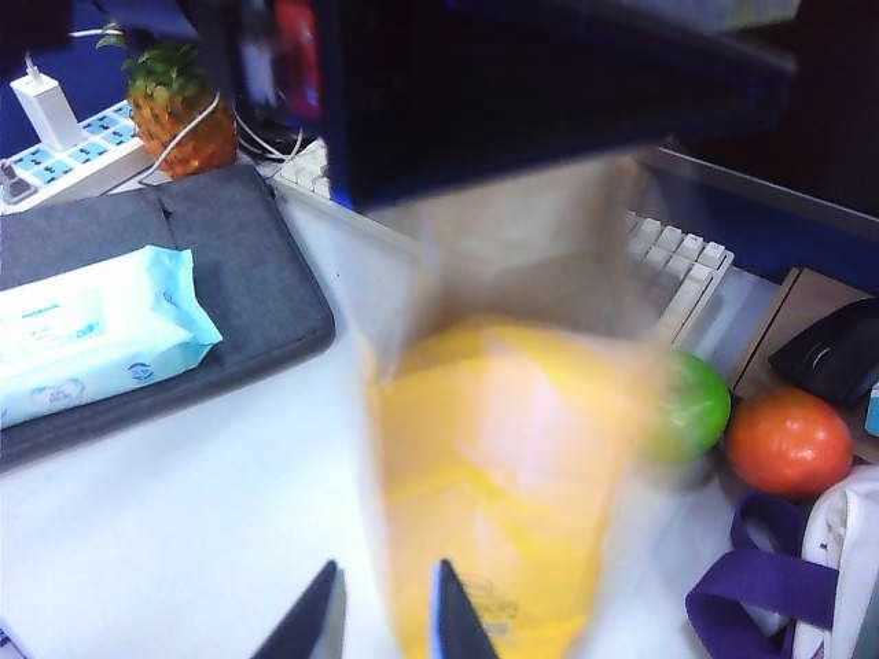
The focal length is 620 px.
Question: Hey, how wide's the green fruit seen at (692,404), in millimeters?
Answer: That'd be about 47 mm.

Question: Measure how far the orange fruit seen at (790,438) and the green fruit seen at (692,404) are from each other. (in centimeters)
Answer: approx 6.1 cm

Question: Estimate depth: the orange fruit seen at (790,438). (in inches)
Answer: 15.8 in or so.

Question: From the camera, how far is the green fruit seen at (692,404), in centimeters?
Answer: 42.9 cm or so.

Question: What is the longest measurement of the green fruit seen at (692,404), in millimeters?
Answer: 72 mm or so.

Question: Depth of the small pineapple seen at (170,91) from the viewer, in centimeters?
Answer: Around 61.8 cm.

